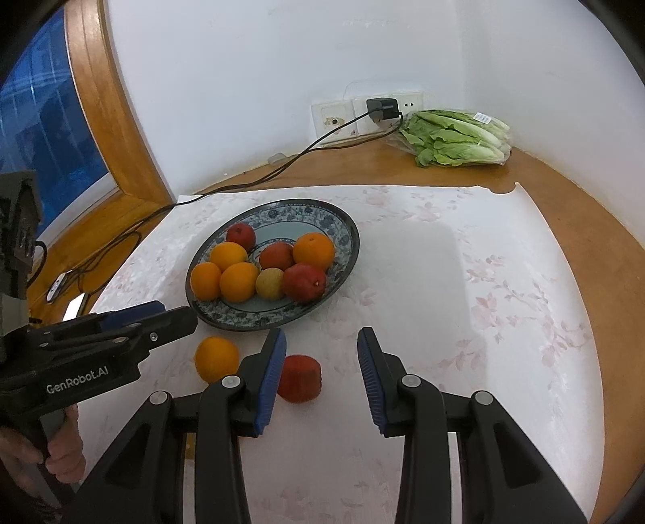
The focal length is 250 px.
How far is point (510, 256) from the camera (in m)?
0.187
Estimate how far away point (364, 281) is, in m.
0.207
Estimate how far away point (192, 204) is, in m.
0.403
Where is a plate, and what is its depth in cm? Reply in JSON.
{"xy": [285, 221], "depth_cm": 28.2}
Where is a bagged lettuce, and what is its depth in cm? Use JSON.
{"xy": [442, 137], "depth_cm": 32.4}
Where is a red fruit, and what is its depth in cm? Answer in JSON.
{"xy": [301, 379], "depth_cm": 13.3}
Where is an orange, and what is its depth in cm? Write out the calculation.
Position in the image: (314, 248)
Endpoints: (295, 243), (334, 255)
Apparent span = sqrt((334 - 295)^2 + (255 - 243)^2) = 41 px
True span: about 3.4 cm
Distance = focal length * true span / apparent span = 250 * 3.4 / 41 = 20.7 cm
